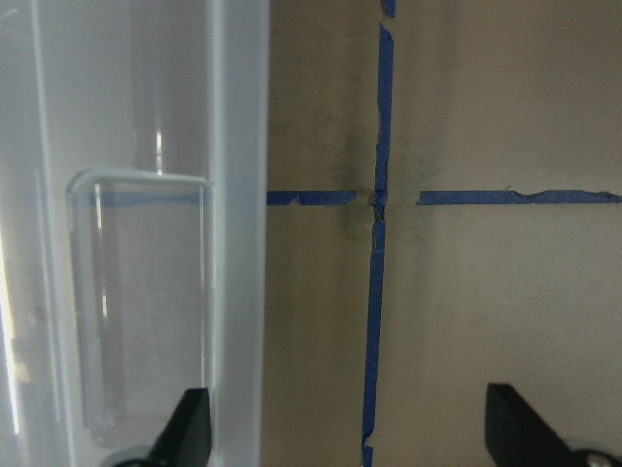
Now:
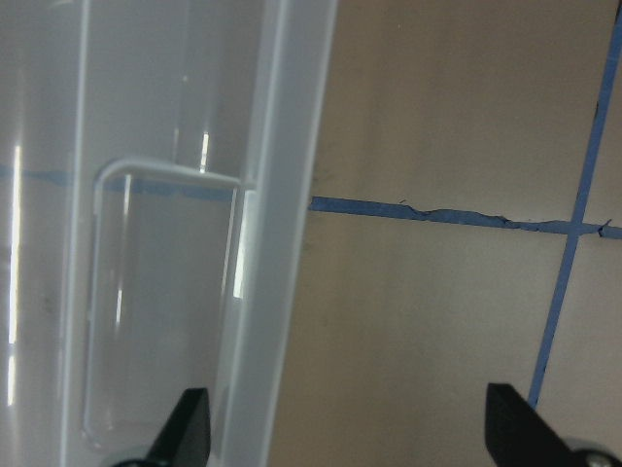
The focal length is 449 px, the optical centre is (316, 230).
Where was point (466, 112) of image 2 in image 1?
[565, 92]
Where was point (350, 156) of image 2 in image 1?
[455, 148]
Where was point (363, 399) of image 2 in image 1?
[479, 382]
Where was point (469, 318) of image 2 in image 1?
[579, 295]
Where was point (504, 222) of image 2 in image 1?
[609, 197]
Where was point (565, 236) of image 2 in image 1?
out of view
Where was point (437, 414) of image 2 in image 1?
[552, 392]
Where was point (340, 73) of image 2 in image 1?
[441, 69]
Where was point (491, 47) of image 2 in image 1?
[587, 25]
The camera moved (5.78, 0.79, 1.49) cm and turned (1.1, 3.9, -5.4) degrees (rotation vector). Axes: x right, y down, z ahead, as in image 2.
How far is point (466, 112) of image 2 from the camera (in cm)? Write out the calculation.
In image 1: (565, 92)
Lens distortion: small
Without the rotation = (565, 92) rotated by (-1.1, -3.9, 5.4) degrees = (536, 128)
Disparity in x = 536 - 466 = 70 px
Pixels from centre = 536 - 316 = 220 px
Depth = (focal length × move right - pixels from centre × move ahead) / disparity = (449 × 5.78 - 220 × 1.49) / 70 = (2595.22 - 327.8) / 70 = 2267.42 / 70 = 32.4 cm
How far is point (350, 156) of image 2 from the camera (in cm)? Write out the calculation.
In image 1: (455, 148)
Lens distortion: small
Without the rotation = (455, 148) rotated by (-1.1, -3.9, 5.4) degrees = (428, 170)
Disparity in x = 428 - 350 = 78 px
Pixels from centre = 428 - 316 = 112 px
Depth = (focal length × move right - pixels from centre × move ahead) / disparity = (449 × 5.78 - 112 × 1.49) / 78 = (2595.22 - 166.88) / 78 = 2428.34 / 78 = 31.1 cm
